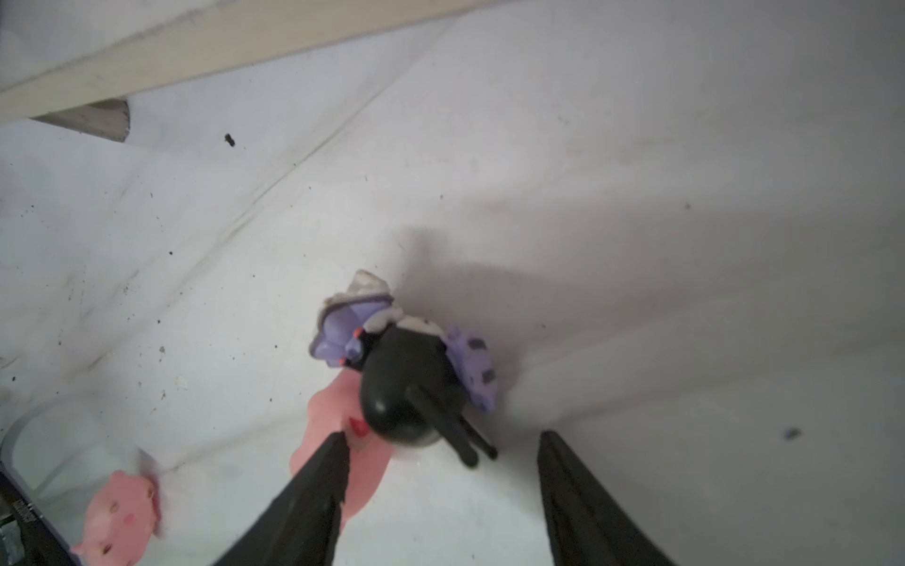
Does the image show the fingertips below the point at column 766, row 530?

No.

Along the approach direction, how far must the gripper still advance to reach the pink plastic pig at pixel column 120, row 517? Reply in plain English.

To be level with the pink plastic pig at pixel column 120, row 517, the gripper must still advance 43 millimeters.

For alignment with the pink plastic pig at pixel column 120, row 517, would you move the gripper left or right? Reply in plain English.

In this image, the pink plastic pig at pixel column 120, row 517 sits on the gripper's left.

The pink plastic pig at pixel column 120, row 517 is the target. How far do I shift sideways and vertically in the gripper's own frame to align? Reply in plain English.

To line the gripper up with the pink plastic pig at pixel column 120, row 517 in its own frame, it should move 185 millimeters to the left and 118 millimeters down.

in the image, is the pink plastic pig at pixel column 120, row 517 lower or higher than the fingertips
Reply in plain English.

In the image, the pink plastic pig at pixel column 120, row 517 appears lower than the fingertips.

